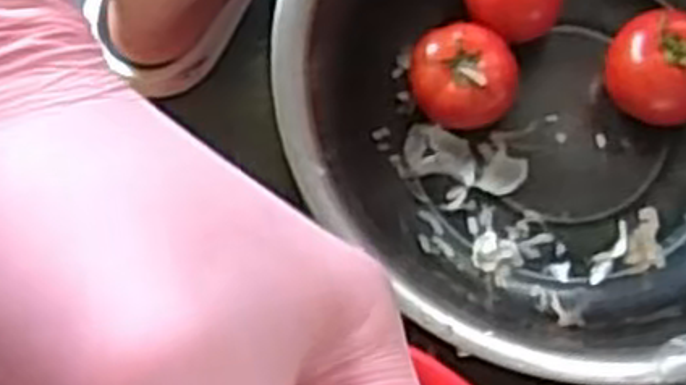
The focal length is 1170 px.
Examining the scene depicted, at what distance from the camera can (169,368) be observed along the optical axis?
0.18 meters

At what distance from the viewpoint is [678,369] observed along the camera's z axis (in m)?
0.62

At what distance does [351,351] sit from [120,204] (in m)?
0.05

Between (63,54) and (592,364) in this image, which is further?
(592,364)

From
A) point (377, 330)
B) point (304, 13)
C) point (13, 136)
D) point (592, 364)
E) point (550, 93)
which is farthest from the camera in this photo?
point (550, 93)

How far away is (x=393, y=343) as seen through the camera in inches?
8.69

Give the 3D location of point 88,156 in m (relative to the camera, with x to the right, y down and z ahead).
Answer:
(-0.042, -0.006, 0.195)

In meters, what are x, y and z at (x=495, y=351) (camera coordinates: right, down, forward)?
(0.084, 0.087, 0.638)

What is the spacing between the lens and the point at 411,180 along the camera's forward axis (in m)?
0.77

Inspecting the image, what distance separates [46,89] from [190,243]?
0.122ft

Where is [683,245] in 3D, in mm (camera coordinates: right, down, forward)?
(221, 34, 760)

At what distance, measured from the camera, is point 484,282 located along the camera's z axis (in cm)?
74.0

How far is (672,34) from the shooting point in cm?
74.0

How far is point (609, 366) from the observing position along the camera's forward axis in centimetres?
64.1

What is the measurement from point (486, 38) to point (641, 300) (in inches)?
7.59

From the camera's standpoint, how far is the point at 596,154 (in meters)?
0.78

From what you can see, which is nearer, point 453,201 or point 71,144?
point 71,144

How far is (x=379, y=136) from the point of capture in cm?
77.9

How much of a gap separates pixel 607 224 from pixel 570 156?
52mm

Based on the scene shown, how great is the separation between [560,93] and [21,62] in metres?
0.66

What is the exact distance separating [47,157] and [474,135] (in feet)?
1.98

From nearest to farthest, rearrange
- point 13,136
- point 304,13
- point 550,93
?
point 13,136 → point 304,13 → point 550,93
